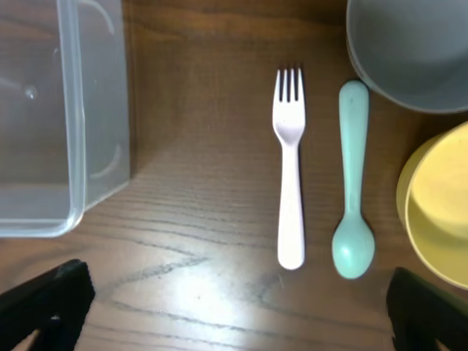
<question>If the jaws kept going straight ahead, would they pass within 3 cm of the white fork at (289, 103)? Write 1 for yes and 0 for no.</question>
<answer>0</answer>
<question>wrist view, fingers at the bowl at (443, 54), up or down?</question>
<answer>Up.</answer>
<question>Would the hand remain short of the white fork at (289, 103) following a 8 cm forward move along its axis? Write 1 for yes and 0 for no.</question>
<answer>1</answer>
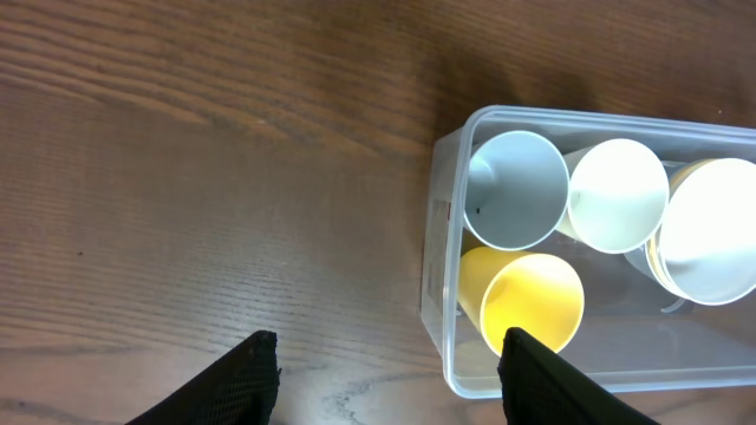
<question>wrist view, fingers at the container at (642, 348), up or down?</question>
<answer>Down.</answer>
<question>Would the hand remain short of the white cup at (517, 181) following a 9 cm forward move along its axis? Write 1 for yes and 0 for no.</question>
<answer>1</answer>
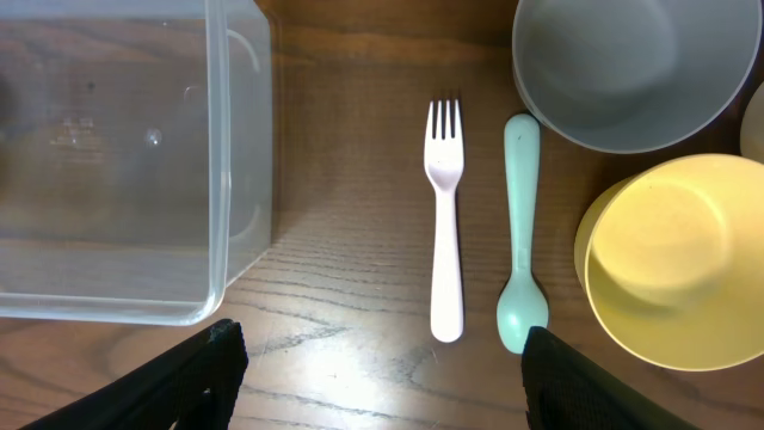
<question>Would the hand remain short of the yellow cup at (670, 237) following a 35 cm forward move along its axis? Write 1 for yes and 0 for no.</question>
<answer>0</answer>
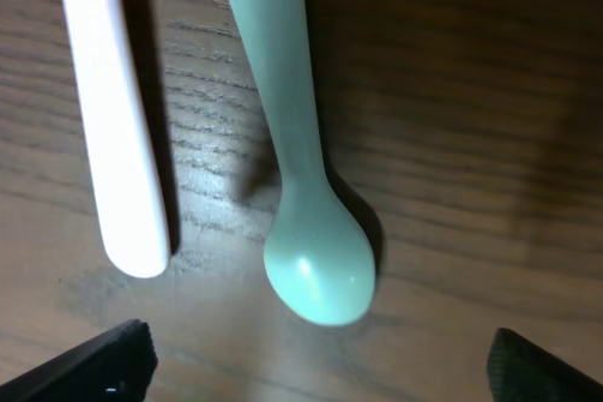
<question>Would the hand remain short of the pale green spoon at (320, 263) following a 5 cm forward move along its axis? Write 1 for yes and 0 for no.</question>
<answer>0</answer>
